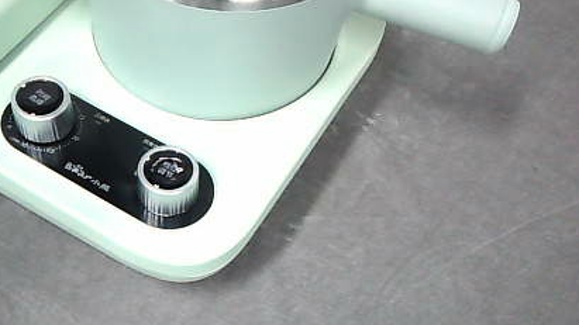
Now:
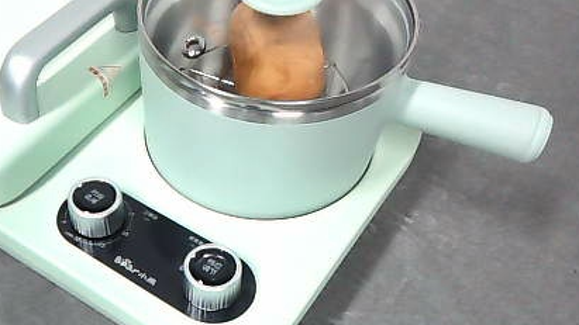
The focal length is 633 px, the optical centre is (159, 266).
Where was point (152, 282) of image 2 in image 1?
[106, 188]
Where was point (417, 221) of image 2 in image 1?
[379, 121]
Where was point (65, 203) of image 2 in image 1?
[9, 106]
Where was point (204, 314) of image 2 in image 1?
[161, 220]
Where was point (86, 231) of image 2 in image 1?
[33, 136]
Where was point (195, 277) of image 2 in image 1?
[150, 182]
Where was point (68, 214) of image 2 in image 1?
[13, 118]
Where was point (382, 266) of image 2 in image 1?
[343, 169]
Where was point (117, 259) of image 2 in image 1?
[68, 165]
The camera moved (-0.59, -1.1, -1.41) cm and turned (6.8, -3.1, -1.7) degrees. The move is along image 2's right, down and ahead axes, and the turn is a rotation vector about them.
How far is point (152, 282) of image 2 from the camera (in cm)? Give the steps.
Match in image 1: (106, 188)
Lens distortion: small
Without the rotation = (106, 188) rotated by (-6.8, 3.1, 1.7) degrees = (142, 263)
Parallax in y = 263 - 282 = -19 px
Pixels from centre = 263 - 266 = -3 px
Depth = (focal length * move down - pixels from centre * move ahead) / parallax = (633 * (-1.1) - (-3) * (-1.41)) / (-19) = (-696.3 - 4.23) / (-19) = -700.53 / (-19) = 36.9 cm
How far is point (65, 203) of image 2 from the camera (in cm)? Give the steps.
Match in image 1: (9, 106)
Lens distortion: small
Without the rotation = (9, 106) rotated by (-6.8, 3.1, 1.7) degrees = (51, 182)
Parallax in y = 182 - 203 = -21 px
Pixels from centre = 182 - 266 = -84 px
Depth = (focal length * move down - pixels from centre * move ahead) / parallax = (633 * (-1.1) - (-84) * (-1.41)) / (-21) = (-696.3 - 118.44) / (-21) = -814.74 / (-21) = 38.8 cm
